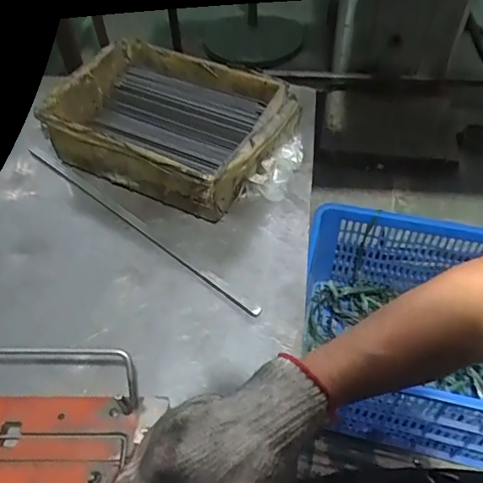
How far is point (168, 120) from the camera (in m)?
0.55
